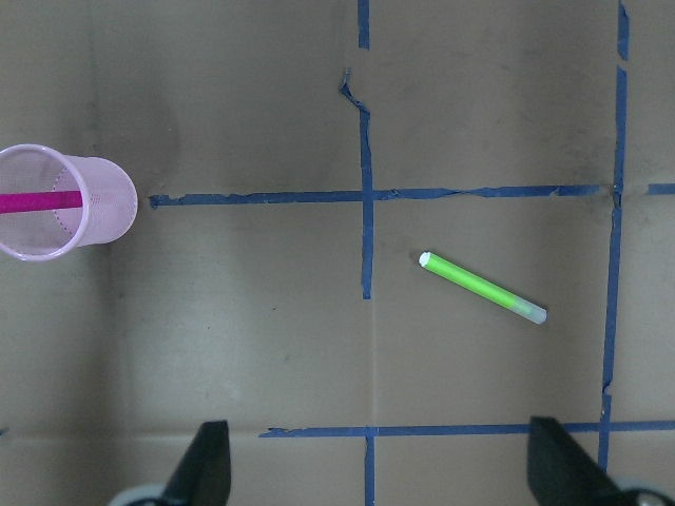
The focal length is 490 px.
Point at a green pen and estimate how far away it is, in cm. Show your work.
Position in the image: (432, 263)
Endpoints: (420, 256), (545, 319)
Apparent size = √((545 - 420)² + (319 - 256)²) = 140 px
True size ≈ 13.6 cm
Distance from the camera = focal length · true size / apparent size = 490 · 13.6 / 140 = 47.6 cm
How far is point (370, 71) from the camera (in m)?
0.452
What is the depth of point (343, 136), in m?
0.460
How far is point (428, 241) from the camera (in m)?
0.472
